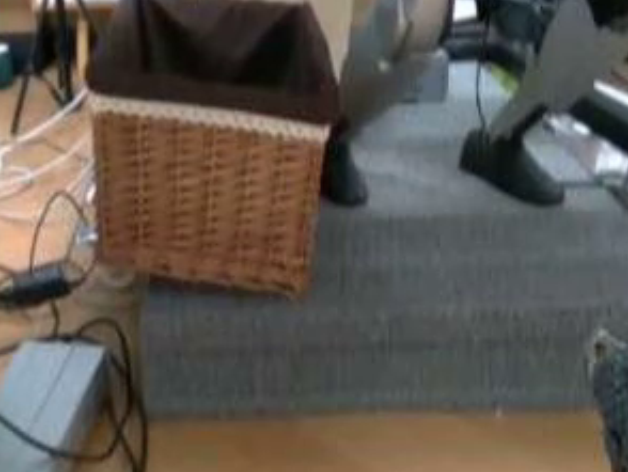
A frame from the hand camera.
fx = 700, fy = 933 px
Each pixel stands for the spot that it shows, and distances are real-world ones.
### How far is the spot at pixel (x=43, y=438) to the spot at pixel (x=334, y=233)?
50.4cm

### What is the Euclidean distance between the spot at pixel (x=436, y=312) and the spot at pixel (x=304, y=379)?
18.5cm

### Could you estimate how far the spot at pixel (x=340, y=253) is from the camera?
105.0cm

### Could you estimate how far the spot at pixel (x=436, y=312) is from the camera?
93.3cm

